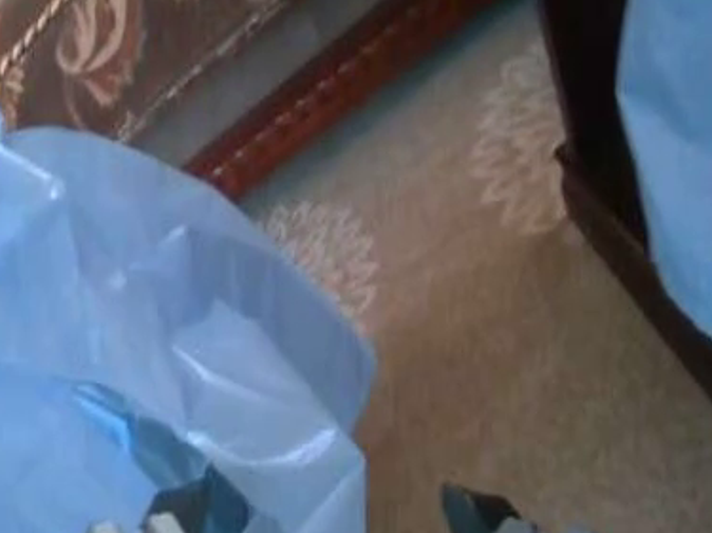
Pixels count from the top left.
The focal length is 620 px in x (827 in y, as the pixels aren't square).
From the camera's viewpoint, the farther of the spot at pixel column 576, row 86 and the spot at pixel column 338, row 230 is the spot at pixel column 338, row 230.
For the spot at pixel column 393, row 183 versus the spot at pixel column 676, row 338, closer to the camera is the spot at pixel column 676, row 338.
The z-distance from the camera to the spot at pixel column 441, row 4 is 974 millimetres.
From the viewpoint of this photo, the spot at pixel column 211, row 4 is 814 millimetres away.
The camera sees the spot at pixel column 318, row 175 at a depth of 1084 millimetres.
